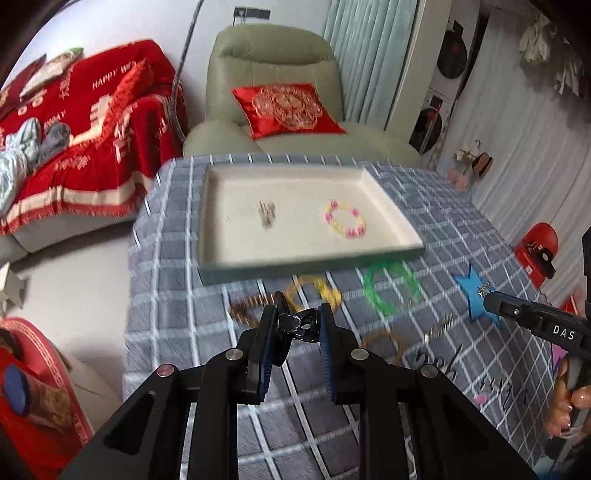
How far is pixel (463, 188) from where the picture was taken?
I'd say 180.4 cm.
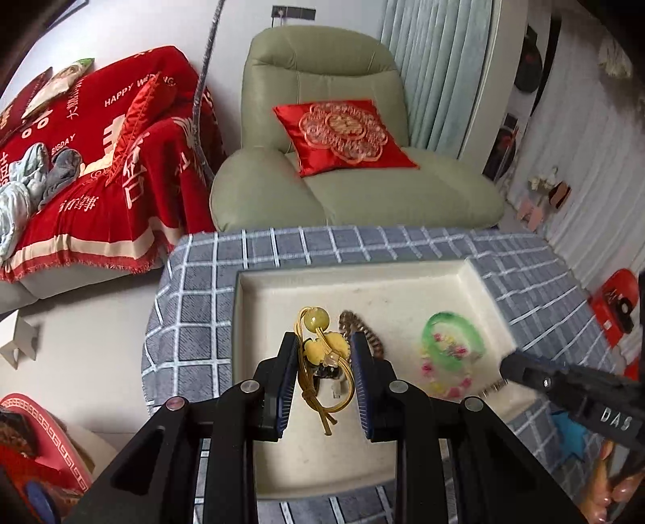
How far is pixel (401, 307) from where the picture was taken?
I'd say 27.1 cm.
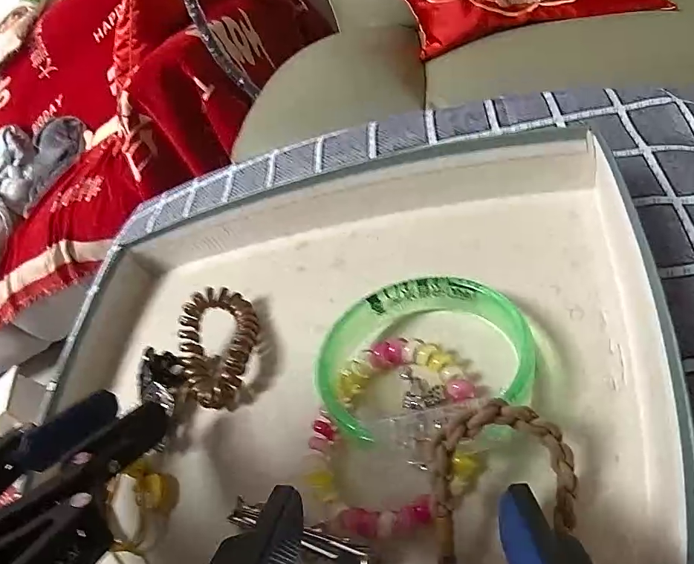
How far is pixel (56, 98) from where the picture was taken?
I'd say 123.4 cm.
